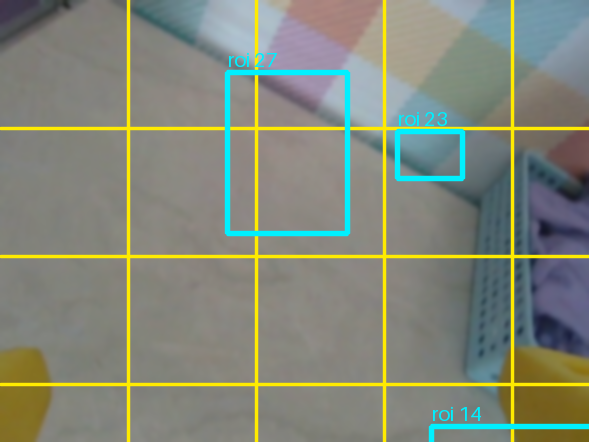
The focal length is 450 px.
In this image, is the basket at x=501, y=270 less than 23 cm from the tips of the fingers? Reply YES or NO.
NO
